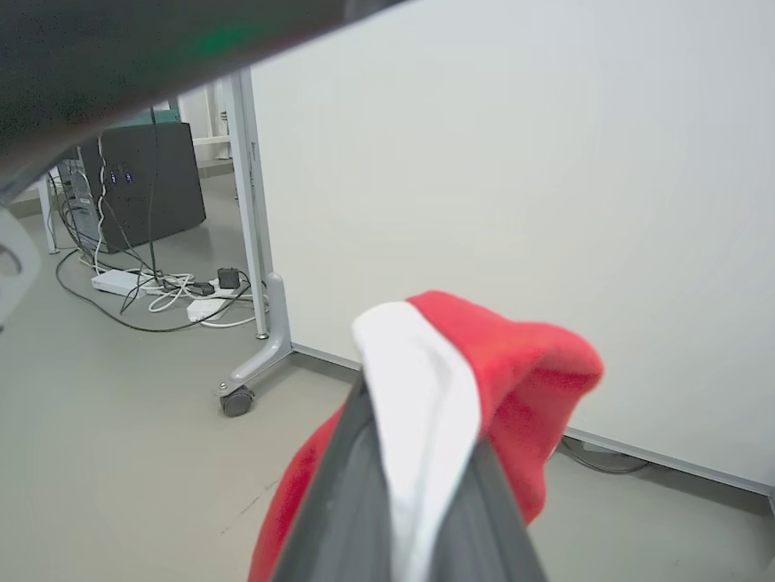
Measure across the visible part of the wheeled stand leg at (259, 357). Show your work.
Physical size ≈ 26.1 cm
Endpoints: (233, 416), (285, 300)
Size in the image = √((285 − 233)² + (416 − 300)²) = 127 px
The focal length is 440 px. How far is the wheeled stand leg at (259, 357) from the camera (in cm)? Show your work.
Distance from the camera = focal length × physical size / size in the image = 440 × 26.1 / 127 = 90.4 cm
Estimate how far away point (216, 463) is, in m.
0.773
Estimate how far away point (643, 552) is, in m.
0.627
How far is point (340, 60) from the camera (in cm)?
67.8
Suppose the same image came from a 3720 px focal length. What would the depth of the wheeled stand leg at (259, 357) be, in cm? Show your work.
Distance from the camera = focal length × physical size / size in the image = 3720 × 26.1 / 127 = 764.5 cm
